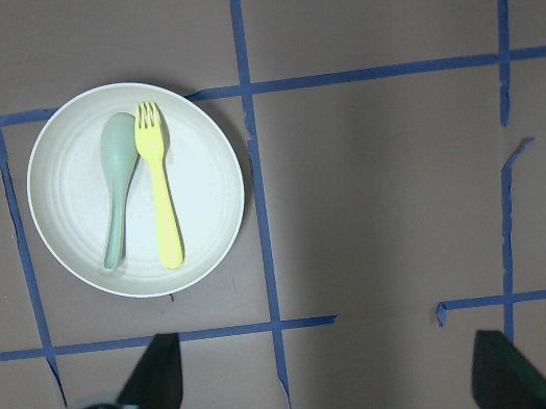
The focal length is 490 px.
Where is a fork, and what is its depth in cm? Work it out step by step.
Location: (149, 138)
Edge pixels: (143, 102), (171, 267)
Apparent size = √((171 - 143)² + (267 - 102)²) = 167 px
Actual size ≈ 15.8 cm
Depth = focal length · actual size / apparent size = 490 · 15.8 / 167 = 46.4 cm
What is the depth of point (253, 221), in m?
0.48
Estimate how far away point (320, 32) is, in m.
0.44
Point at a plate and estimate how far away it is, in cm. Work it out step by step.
Location: (68, 193)
Edge pixels: (27, 190), (243, 190)
Apparent size = 243 - 27 = 216 px
Actual size ≈ 19.8 cm
Depth = focal length · actual size / apparent size = 490 · 19.8 / 216 = 44.9 cm
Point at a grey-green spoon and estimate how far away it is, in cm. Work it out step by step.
Location: (119, 153)
Edge pixels: (119, 112), (119, 260)
Apparent size = 260 - 112 = 148 px
Actual size ≈ 14.3 cm
Depth = focal length · actual size / apparent size = 490 · 14.3 / 148 = 47.3 cm
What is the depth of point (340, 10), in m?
0.44
